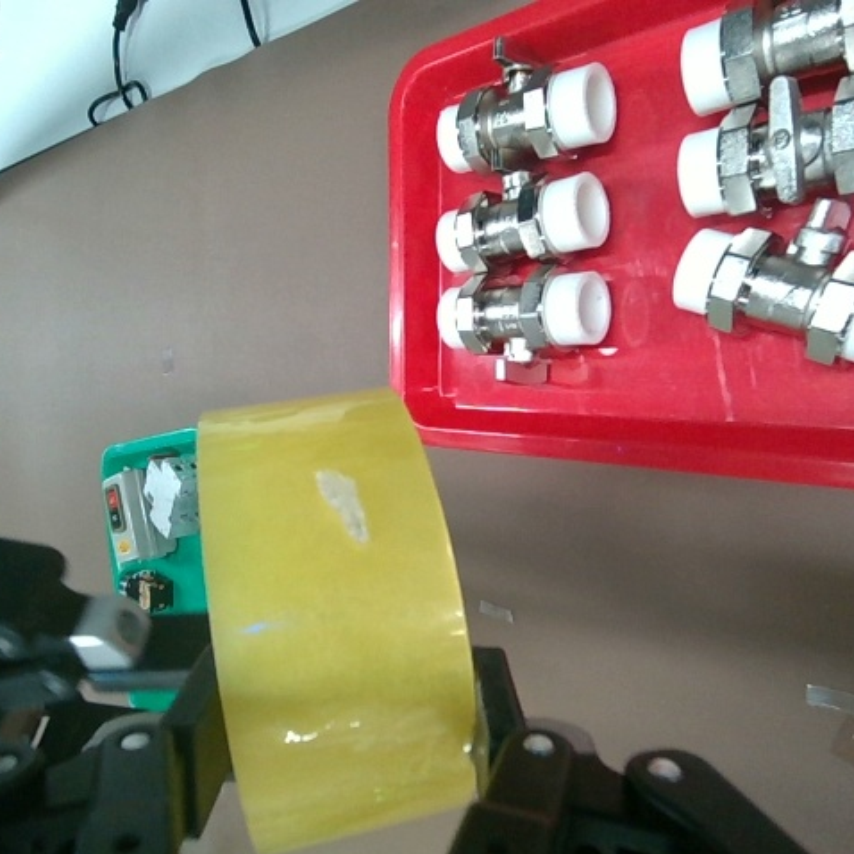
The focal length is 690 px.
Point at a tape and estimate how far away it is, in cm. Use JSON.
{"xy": [340, 617], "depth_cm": 12.9}
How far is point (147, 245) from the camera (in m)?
0.78
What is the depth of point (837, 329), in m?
0.28
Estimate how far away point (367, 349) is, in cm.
55.0
